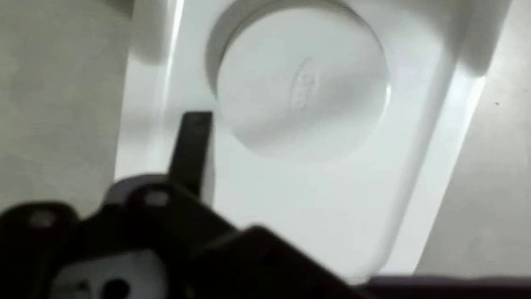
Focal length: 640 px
Q1. check: width of the round white button at 301,74 < 3.7 centimeters?
A1. No

Q2. I'd like the distance from the camera to the round white button at 301,74. Reply in plain English.
A2. The camera is 18.9 centimeters from the round white button at 301,74.

